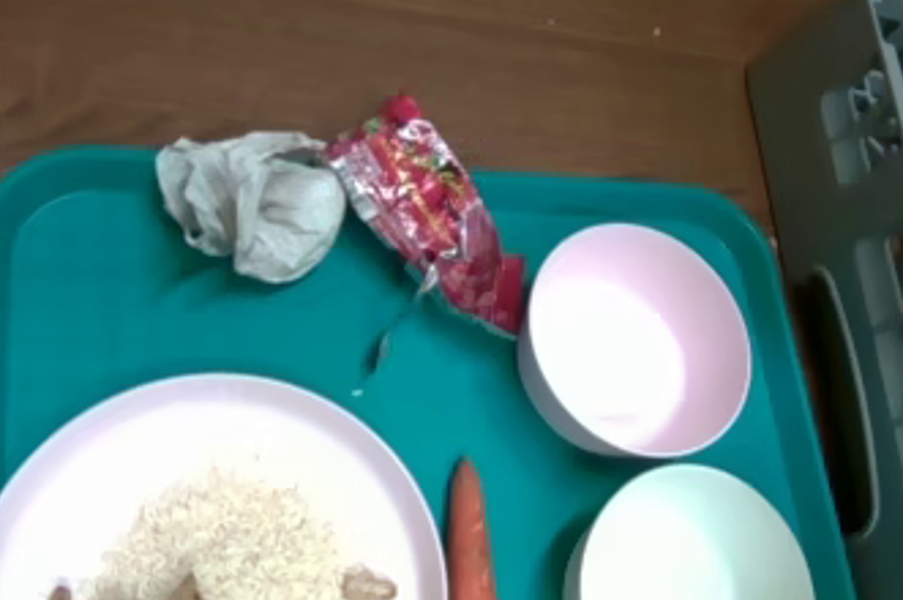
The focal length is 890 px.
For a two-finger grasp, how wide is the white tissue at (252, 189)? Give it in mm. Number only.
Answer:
78
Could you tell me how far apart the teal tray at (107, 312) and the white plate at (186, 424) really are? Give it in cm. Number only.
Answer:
7
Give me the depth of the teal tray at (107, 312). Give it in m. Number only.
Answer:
0.39
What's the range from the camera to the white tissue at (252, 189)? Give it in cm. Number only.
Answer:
37
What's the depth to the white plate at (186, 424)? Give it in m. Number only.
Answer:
0.38
